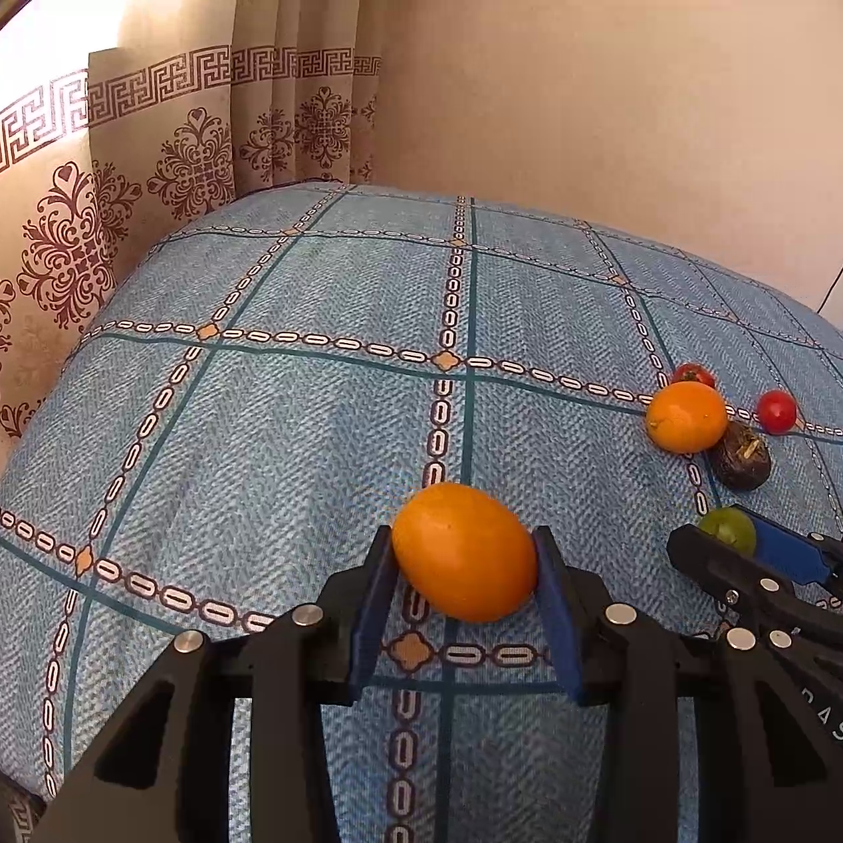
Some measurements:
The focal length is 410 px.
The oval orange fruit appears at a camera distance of 10.1 centimeters.
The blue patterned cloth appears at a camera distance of 15.4 centimeters.
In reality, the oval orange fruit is 4.4 centimeters wide.
